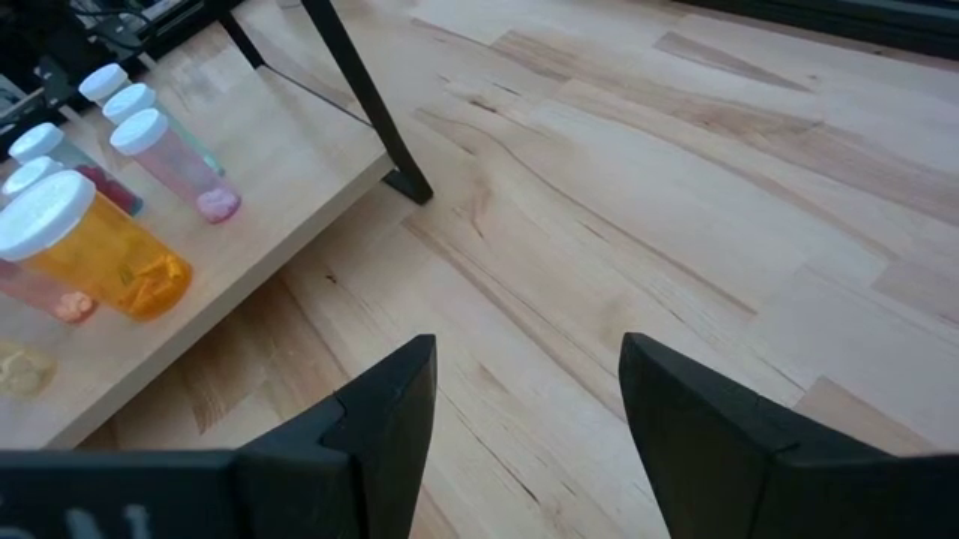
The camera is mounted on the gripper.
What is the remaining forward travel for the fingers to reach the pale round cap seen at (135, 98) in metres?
0.178 metres
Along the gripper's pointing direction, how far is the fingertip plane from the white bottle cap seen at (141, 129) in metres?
0.150 metres
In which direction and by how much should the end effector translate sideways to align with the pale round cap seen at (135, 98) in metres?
left by 0.195 metres
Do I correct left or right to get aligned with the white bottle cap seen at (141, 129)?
left
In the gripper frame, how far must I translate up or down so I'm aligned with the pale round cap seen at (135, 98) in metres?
up by 0.052 metres
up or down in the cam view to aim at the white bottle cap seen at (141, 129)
up
